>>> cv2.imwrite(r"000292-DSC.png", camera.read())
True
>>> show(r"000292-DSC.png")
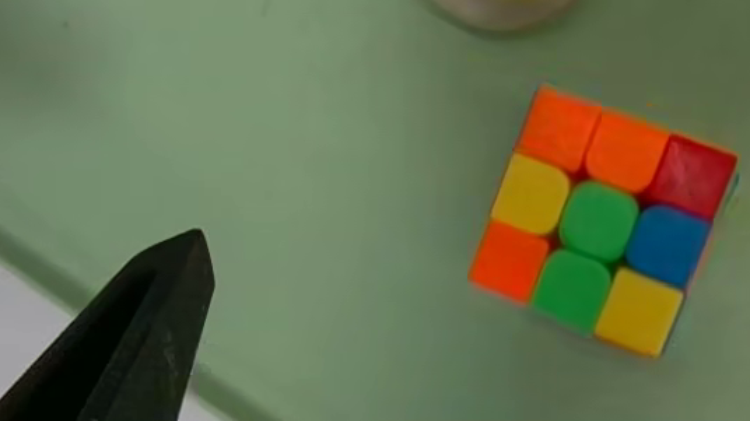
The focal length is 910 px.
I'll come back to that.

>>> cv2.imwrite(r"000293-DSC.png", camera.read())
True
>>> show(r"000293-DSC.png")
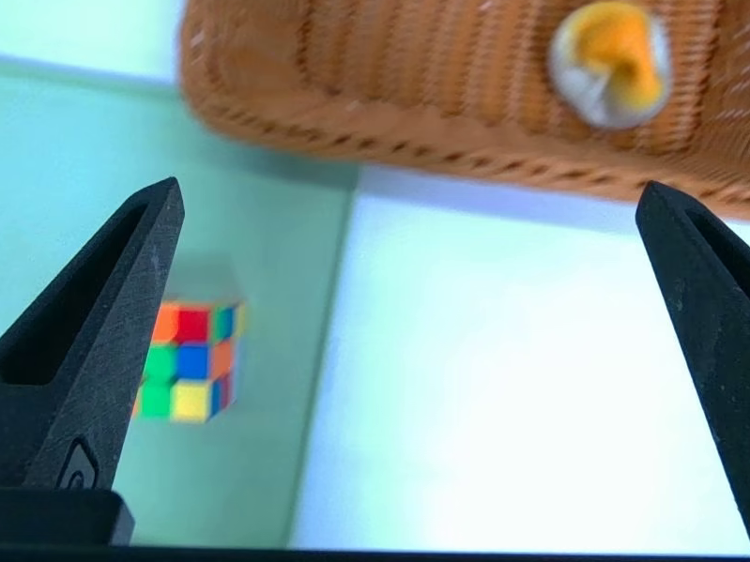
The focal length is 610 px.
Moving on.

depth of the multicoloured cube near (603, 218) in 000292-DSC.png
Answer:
9.2 in.
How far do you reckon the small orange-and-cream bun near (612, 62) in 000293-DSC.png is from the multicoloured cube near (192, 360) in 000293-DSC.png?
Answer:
10.3 in.
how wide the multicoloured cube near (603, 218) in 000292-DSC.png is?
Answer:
2.1 in.
